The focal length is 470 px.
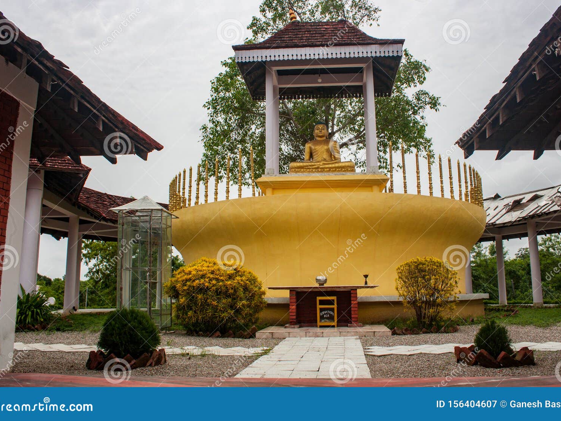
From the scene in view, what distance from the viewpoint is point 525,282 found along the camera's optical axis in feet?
120

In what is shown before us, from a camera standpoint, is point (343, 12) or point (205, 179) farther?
point (343, 12)

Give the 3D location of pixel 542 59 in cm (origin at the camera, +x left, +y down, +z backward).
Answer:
(-254, -146, -456)

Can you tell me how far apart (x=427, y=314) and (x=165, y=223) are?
580 cm

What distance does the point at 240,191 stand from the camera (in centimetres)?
1119

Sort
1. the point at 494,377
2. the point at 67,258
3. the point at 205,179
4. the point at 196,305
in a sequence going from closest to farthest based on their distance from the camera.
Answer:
the point at 494,377 < the point at 196,305 < the point at 205,179 < the point at 67,258

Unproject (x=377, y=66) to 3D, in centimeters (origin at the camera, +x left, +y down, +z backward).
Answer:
(-278, -413, -1352)

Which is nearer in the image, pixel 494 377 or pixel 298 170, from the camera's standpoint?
pixel 494 377

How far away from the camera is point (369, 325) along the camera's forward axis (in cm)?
958

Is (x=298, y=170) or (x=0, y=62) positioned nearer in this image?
(x=0, y=62)

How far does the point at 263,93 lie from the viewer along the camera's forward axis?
1566 cm

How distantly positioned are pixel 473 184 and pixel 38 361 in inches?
428

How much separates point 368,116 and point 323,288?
224 inches

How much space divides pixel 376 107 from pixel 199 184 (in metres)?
10.7

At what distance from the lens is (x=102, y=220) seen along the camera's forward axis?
17719mm

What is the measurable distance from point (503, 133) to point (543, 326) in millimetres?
6023

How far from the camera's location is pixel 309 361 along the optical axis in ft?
18.8

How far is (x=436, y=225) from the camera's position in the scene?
11013mm

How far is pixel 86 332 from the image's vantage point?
1025cm

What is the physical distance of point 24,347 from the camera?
304 inches

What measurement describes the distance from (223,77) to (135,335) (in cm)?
1673

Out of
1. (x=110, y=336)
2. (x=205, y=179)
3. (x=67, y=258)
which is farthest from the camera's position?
(x=67, y=258)

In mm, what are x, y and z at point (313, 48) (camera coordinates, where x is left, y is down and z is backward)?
(-854, -4222, -12333)
